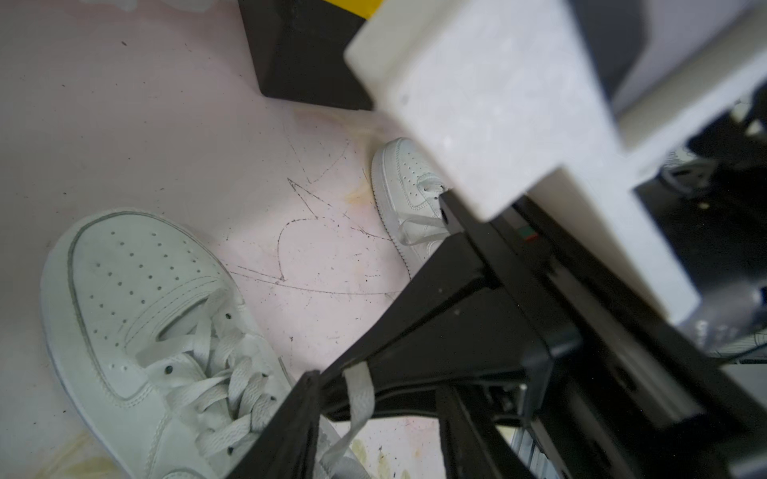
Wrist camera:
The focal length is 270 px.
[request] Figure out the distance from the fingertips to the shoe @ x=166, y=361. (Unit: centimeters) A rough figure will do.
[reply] 12
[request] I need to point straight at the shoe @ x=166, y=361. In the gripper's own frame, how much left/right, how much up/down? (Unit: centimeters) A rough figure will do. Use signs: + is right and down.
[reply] [-11, 3]
